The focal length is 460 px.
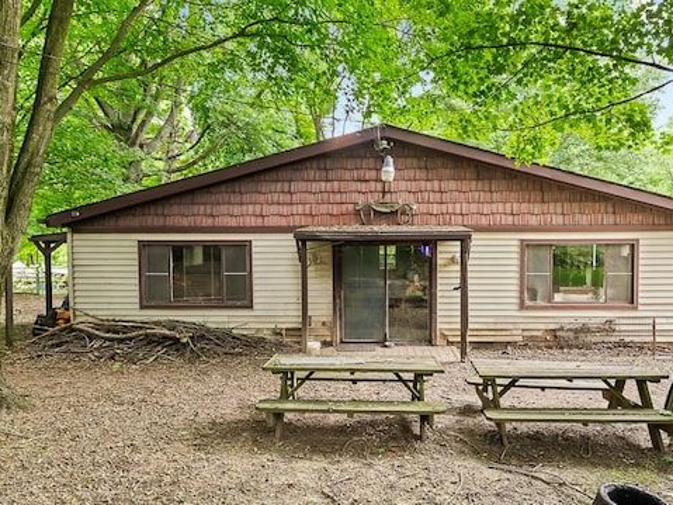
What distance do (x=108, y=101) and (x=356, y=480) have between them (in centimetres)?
1453

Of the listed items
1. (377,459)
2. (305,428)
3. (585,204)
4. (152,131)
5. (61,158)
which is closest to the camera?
(377,459)

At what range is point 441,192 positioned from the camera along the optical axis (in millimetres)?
8570

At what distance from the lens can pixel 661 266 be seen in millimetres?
7980

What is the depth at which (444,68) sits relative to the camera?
566cm

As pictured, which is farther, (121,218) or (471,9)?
(121,218)

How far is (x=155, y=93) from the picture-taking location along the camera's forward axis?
13.8 meters

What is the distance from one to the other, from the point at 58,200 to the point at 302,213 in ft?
27.3

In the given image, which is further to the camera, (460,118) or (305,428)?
(460,118)

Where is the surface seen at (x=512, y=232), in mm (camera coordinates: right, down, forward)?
(3301, -367, 8341)

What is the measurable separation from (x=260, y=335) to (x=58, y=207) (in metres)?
8.41

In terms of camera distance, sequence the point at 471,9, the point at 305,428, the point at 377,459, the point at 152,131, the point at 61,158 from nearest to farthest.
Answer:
the point at 377,459
the point at 305,428
the point at 471,9
the point at 61,158
the point at 152,131

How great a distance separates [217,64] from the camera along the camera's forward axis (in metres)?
8.62

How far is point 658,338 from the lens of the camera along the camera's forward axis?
8.05m

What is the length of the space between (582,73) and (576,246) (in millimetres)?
3991

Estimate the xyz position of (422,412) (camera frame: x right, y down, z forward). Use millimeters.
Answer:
(732, 1358, 3837)

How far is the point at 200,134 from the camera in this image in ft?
55.7

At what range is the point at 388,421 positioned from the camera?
451 centimetres

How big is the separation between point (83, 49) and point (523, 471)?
1380cm

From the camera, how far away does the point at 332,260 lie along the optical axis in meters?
8.79

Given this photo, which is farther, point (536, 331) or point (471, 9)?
point (536, 331)

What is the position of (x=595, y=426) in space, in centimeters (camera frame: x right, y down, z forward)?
(255, 172, 432)

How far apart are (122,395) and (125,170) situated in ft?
32.1
